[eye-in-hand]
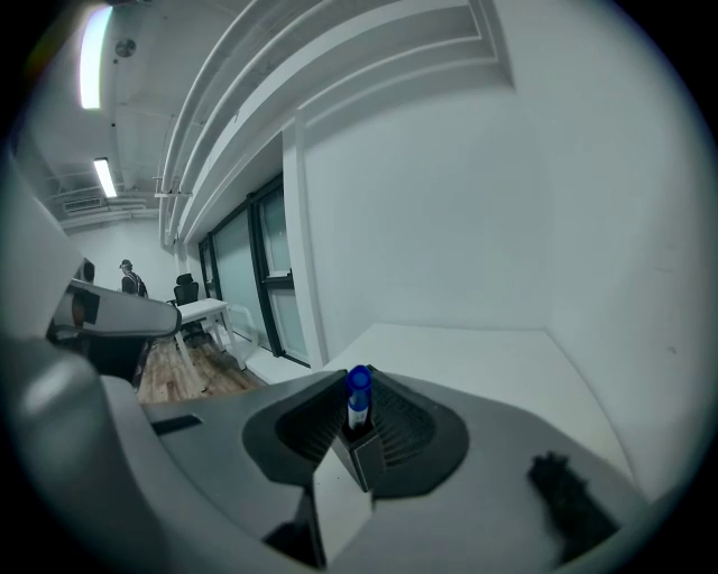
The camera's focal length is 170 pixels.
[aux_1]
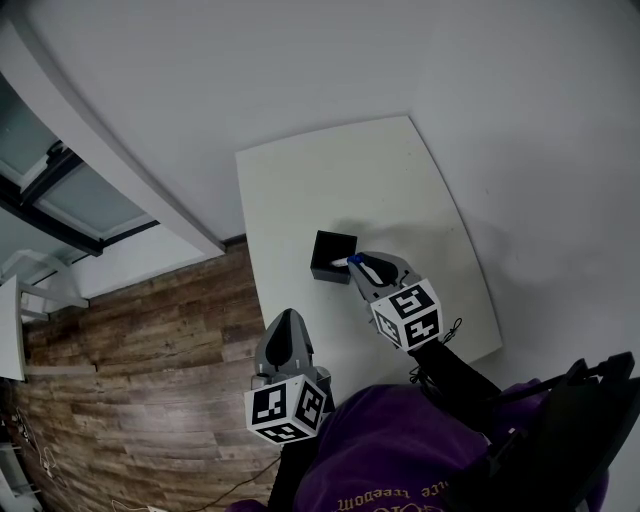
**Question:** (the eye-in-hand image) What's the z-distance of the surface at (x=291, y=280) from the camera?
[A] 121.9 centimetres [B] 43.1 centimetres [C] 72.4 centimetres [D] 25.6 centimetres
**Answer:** A

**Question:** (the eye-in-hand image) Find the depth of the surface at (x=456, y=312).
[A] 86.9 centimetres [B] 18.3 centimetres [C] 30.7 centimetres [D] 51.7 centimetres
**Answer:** D

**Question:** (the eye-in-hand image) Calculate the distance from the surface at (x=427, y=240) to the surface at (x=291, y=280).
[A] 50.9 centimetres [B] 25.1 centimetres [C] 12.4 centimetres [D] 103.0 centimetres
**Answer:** D

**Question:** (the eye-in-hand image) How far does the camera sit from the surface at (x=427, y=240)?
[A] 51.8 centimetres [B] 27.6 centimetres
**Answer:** A

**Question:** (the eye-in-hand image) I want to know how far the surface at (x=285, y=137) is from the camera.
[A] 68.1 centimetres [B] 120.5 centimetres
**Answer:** A

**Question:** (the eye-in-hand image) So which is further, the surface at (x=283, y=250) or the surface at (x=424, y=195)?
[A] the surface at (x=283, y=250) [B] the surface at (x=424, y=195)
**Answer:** A

